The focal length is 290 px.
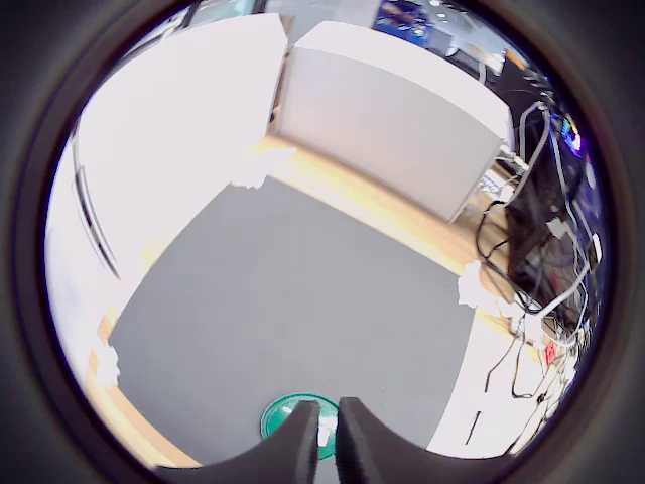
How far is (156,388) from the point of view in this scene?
0.661 feet

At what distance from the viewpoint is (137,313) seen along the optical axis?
246mm

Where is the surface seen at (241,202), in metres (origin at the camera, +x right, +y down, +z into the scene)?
(-0.111, -0.063, 0.362)

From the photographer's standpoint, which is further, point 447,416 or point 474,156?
point 474,156

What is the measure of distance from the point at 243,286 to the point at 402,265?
19.3cm

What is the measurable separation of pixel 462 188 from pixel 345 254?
0.196 m

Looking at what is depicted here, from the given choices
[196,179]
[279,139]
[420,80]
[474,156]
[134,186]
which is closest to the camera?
[134,186]

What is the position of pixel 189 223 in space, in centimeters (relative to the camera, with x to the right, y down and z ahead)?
(-17.4, -3.4, 32.8)

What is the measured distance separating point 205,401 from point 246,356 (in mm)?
75

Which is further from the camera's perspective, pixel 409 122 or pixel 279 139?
pixel 279 139

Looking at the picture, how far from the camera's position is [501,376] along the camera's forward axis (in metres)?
0.271

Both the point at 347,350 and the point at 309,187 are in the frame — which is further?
the point at 309,187

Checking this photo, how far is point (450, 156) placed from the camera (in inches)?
12.94

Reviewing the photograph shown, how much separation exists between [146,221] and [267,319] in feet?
0.633

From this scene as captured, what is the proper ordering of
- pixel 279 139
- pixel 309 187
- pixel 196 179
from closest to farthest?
pixel 196 179
pixel 309 187
pixel 279 139

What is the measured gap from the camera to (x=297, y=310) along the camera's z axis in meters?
0.295

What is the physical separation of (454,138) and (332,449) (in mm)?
390

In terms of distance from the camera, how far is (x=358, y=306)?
309mm

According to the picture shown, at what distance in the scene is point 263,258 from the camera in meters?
0.321

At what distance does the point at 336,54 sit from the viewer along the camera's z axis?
0.945ft

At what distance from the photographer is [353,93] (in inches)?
13.08

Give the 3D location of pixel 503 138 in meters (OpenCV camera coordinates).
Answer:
(0.229, -0.144, 0.254)

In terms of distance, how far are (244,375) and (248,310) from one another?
0.241 ft
